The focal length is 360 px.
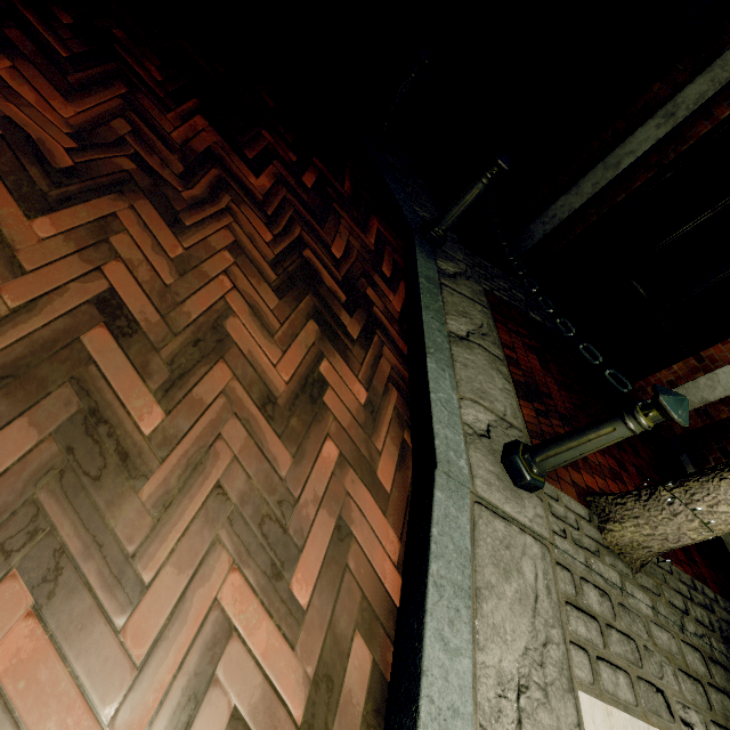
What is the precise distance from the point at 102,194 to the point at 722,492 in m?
3.60

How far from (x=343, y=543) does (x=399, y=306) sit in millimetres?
1809

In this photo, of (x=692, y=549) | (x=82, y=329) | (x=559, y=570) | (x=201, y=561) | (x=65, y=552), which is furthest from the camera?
(x=692, y=549)

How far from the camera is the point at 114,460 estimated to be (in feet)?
3.84

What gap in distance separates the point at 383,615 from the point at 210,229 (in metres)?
2.04

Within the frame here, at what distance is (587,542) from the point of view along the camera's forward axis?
2262 mm

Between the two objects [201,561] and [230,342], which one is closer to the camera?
[201,561]

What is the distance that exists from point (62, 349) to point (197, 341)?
0.46 meters

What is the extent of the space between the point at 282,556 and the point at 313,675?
1.20 ft

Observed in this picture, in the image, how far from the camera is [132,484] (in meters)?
1.16

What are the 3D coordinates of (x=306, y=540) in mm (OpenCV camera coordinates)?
(-225, 672, 1400)

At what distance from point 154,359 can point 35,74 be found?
1743 millimetres

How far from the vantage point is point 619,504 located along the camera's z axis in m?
2.44

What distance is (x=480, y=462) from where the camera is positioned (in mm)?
2041

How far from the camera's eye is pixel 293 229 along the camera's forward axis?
251cm

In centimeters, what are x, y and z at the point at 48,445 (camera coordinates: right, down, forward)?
(-94, 24, 109)

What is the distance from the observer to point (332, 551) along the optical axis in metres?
1.44

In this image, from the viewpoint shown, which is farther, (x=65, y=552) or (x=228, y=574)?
(x=228, y=574)

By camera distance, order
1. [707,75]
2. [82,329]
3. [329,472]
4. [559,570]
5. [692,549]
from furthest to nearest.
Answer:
[707,75] → [692,549] → [559,570] → [329,472] → [82,329]

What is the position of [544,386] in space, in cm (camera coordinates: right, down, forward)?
(163, 19, 331)

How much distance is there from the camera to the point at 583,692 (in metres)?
1.60

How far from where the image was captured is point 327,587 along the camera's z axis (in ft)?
4.43

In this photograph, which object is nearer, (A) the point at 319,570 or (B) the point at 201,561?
(B) the point at 201,561
